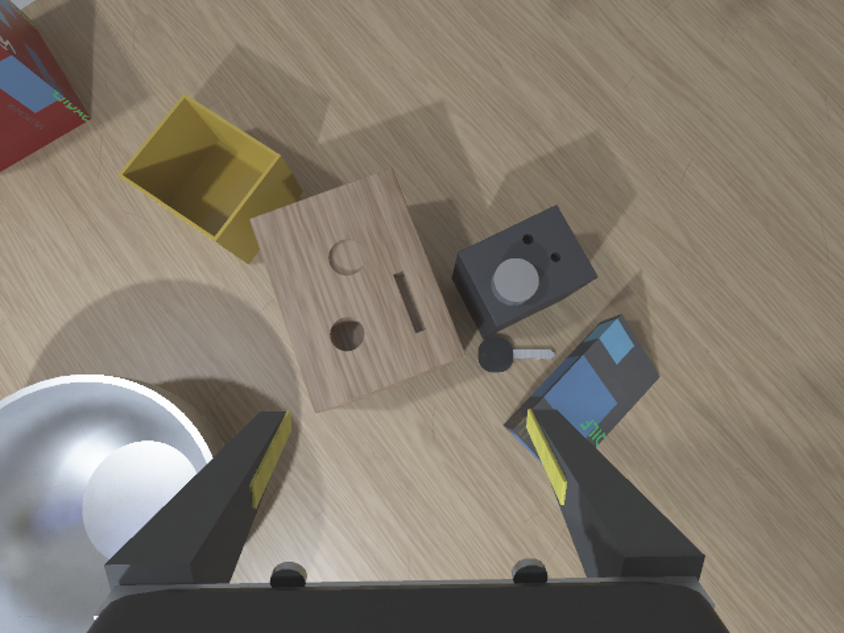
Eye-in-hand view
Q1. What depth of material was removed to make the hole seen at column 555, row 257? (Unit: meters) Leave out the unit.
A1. 0.008

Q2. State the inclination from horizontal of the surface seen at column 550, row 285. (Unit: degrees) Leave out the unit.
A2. 0

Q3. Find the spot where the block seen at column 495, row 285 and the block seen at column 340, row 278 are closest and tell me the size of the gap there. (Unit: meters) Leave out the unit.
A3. 0.017

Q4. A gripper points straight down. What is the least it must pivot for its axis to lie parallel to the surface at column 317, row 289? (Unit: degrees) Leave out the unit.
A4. 90

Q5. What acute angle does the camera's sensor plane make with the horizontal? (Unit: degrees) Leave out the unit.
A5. 9

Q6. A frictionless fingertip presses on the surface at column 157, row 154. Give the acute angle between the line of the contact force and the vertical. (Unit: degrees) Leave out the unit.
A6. 90

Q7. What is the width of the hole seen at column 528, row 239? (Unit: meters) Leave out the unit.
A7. 0.006

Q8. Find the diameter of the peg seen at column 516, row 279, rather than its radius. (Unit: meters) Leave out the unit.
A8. 0.024

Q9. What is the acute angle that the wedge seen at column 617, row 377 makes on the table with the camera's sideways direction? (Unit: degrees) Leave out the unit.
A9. 45

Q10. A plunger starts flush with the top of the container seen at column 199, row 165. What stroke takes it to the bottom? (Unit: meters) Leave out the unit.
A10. 0.051

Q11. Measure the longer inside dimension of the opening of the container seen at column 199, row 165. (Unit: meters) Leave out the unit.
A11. 0.073

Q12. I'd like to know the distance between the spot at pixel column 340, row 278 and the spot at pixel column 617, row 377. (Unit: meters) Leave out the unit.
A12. 0.190

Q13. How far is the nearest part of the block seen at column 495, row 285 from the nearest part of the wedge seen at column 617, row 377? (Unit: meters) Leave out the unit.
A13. 0.029

